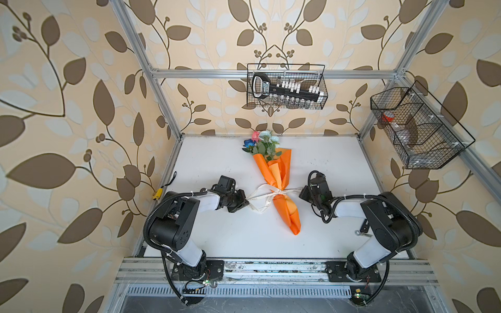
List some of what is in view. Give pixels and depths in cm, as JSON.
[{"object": "pale blue fake flower", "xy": [268, 142], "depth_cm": 116.1}, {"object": "yellow tape measure", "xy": [158, 193], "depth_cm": 98.2}]
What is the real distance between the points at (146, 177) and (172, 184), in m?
0.127
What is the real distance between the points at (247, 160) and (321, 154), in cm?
46.0
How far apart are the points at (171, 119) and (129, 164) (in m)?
0.421
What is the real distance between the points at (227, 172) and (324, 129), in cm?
67.6
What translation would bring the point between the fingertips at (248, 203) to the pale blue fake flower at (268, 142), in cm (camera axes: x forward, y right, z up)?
22.3, 11.2, 31.0
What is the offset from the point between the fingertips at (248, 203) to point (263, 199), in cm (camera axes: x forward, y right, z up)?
-0.5, 7.1, 1.7
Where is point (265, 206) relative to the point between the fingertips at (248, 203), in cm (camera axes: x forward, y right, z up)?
-0.8, 8.1, -1.6
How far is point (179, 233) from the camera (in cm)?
45.9
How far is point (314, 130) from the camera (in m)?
1.233
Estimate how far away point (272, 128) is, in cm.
122.9
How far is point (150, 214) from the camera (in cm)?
43.8
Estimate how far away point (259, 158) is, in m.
1.007
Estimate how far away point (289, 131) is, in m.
1.243
